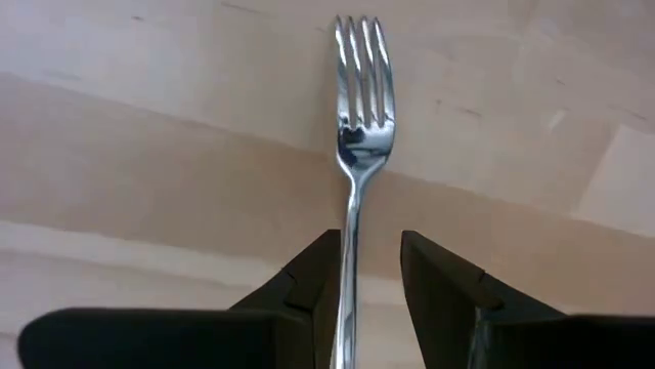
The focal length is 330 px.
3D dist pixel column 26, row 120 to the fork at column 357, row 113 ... 10 centimeters
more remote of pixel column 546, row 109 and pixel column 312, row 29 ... Pixel column 546, row 109
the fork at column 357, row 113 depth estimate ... 12 centimeters
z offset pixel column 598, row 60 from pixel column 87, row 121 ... 3 centimeters
